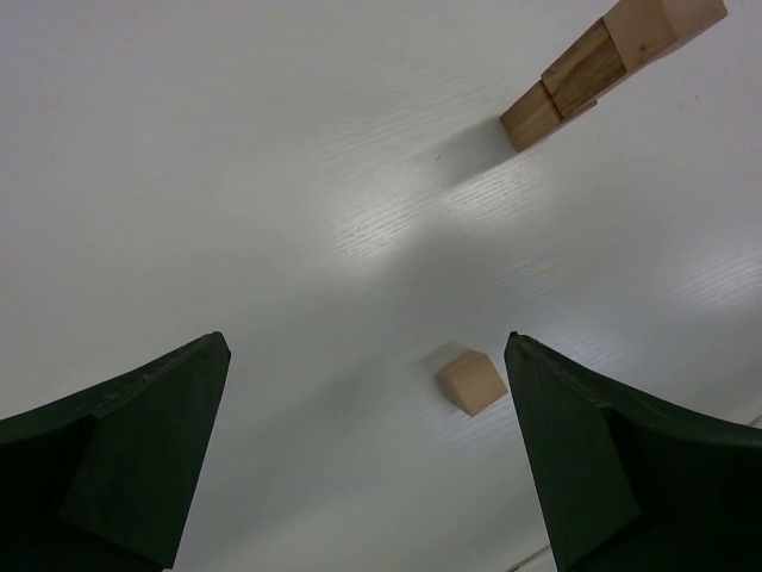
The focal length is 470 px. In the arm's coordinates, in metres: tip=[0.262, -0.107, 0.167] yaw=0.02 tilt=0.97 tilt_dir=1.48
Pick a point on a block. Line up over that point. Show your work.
Block: at (472, 381)
Spot straight below the gripper: (335, 337)
Gap right in the image ≈ 0.084 m
Gap up in the image ≈ -0.029 m
Image right, in the arm's axes = (cos(yaw), sin(yaw)) = (cos(0.02), sin(0.02)) = (1.000, 0.020)
Image up, in the arm's axes = (-sin(yaw), cos(yaw)) = (-0.020, 1.000)
Move = gap right × image right + gap up × image up = 0.084 × (1.000, 0.020) + (-0.029) × (-0.020, 1.000) = (0.085, -0.027) m
New position = tip + move = (0.262, -0.107) + (0.085, -0.027) = (0.347, -0.134) m
Distance to move = √(0.085² + (-0.027)²) = 0.089 m
Already lined up (within 0.02 m)? 0.089 ≥ 0.02, so no
